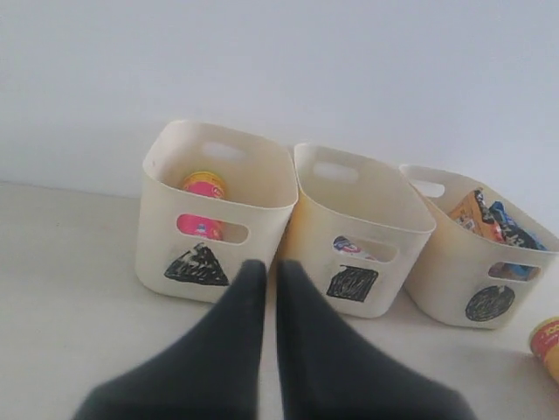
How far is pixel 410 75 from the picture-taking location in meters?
0.65

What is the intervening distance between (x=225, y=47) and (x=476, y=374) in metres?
0.52

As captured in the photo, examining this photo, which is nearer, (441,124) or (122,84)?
(122,84)

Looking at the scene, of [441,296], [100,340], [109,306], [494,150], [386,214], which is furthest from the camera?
[494,150]

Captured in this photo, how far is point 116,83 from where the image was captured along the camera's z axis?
0.59 m

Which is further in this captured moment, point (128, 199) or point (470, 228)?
point (128, 199)

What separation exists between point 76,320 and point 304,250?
0.831 feet

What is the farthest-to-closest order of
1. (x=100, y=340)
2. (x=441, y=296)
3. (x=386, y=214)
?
(x=386, y=214), (x=441, y=296), (x=100, y=340)

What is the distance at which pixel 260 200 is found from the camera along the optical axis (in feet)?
2.17

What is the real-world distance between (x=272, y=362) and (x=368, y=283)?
1.425 feet

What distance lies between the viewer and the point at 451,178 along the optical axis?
74.5 cm

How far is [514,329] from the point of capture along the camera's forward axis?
621mm

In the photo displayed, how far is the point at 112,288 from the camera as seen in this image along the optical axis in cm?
48.5

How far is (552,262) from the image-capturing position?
556mm

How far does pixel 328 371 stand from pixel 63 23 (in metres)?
0.60

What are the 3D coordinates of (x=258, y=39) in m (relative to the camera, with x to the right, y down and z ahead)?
(-0.026, -0.205, 0.587)

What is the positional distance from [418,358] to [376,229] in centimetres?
16.4

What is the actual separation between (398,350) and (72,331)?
0.36 metres

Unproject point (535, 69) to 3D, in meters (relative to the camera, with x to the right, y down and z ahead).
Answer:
(0.399, -0.186, 0.670)

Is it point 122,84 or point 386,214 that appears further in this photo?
point 386,214

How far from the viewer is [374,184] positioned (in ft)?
2.27

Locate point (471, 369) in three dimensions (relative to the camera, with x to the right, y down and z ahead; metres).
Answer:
(0.232, 0.214, 0.519)

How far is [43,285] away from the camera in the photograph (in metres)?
0.46
